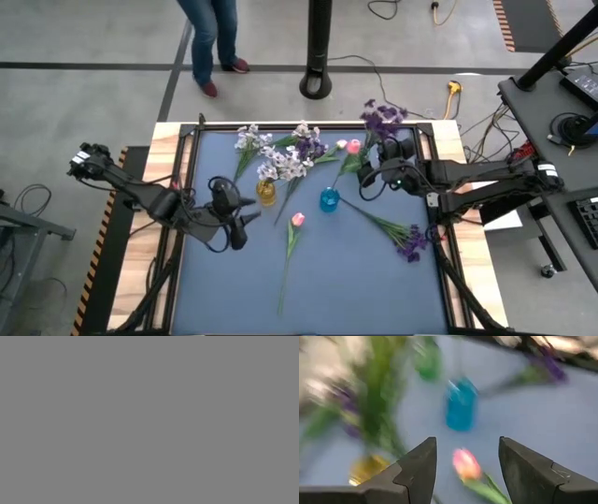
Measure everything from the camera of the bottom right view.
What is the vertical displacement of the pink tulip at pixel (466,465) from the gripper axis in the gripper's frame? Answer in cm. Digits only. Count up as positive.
-14.1

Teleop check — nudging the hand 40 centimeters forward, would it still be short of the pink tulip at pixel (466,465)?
Nope

